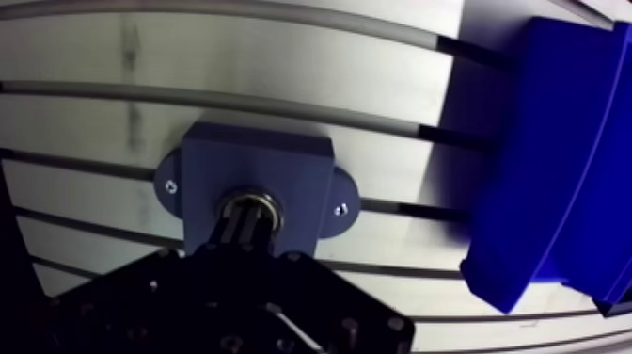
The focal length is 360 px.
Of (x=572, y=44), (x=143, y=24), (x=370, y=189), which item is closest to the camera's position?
(x=572, y=44)

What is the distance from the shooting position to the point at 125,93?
0.181m

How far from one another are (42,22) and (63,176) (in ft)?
0.336

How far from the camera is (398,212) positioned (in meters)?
0.220

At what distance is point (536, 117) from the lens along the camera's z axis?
0.154m

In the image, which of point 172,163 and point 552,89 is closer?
point 552,89

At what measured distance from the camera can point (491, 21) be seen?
0.521 feet

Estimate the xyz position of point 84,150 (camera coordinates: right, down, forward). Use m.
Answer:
(-0.141, -0.023, 0.190)

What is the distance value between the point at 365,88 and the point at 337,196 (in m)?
0.060

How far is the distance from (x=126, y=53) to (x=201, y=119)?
5.7cm

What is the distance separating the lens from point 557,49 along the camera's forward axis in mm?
136

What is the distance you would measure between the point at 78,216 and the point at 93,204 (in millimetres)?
20

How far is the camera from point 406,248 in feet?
0.753

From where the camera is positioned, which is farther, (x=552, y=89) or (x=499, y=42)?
(x=499, y=42)

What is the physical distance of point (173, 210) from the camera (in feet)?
0.657

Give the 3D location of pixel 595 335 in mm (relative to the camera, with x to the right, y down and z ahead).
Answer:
(353, 185, 317)

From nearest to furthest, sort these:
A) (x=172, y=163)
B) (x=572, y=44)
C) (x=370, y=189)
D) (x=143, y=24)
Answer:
(x=572, y=44) → (x=143, y=24) → (x=172, y=163) → (x=370, y=189)

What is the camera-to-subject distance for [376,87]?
17.8 centimetres

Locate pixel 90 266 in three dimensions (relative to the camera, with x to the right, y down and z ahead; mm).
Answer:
(-173, 62, 237)

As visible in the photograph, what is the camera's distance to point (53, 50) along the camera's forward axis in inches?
6.26

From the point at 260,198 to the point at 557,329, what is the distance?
0.339 meters

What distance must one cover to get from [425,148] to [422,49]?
56mm

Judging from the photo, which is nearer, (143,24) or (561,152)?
(561,152)
